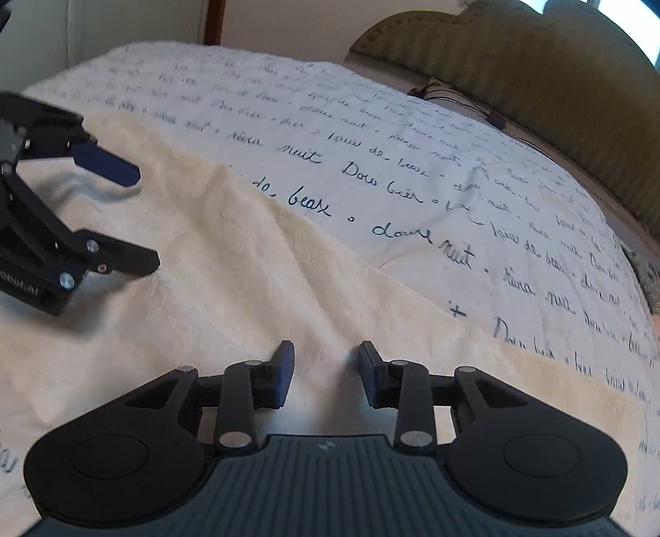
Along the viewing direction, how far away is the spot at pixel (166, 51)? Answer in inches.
20.7 inches
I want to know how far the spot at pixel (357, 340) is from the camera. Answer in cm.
15.5 centimeters
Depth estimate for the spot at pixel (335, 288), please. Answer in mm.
174 millimeters
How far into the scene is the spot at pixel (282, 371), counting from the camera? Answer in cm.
10.0 centimeters
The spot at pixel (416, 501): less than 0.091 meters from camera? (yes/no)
yes
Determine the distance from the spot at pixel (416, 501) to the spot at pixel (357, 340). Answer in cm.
11.5 centimeters
